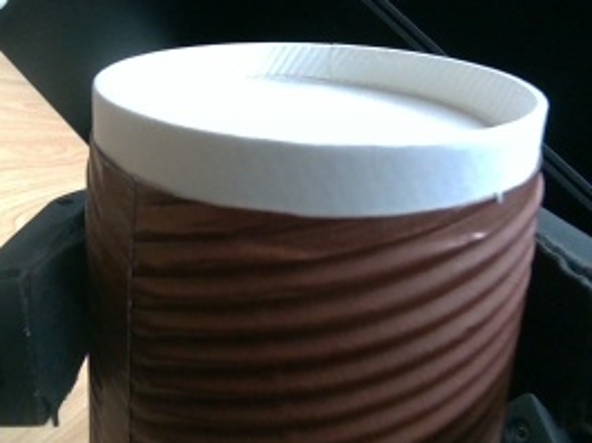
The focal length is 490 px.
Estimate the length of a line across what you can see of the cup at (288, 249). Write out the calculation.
Real size ≈ 6.3 cm
Edge pixels: (90, 251), (532, 248)
Size in the image = √((532 − 90)² + (251 − 248)²) = 442 px
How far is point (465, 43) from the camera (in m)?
1.036
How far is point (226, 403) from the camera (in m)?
0.061
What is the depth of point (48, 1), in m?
1.352
